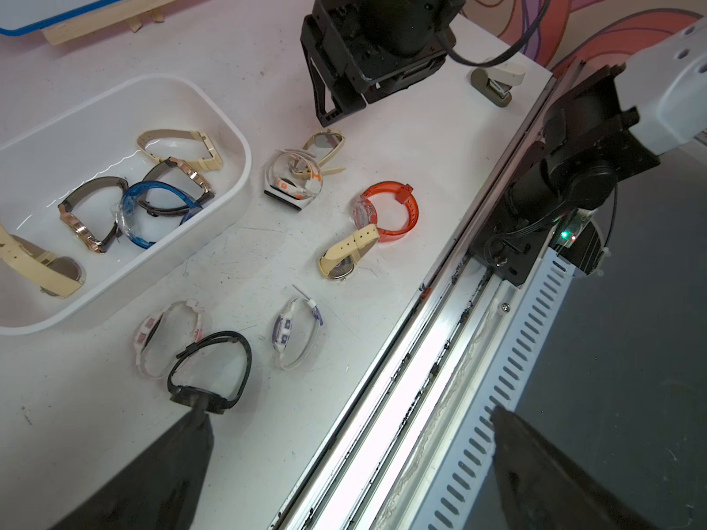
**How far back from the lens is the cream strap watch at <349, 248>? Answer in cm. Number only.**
28

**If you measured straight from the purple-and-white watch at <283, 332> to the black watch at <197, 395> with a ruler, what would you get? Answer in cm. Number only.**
8

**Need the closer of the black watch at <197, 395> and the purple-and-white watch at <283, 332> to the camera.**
black watch

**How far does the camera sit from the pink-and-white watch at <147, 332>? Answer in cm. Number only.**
25

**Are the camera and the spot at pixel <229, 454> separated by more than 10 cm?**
yes

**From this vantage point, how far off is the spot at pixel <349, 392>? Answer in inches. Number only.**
11

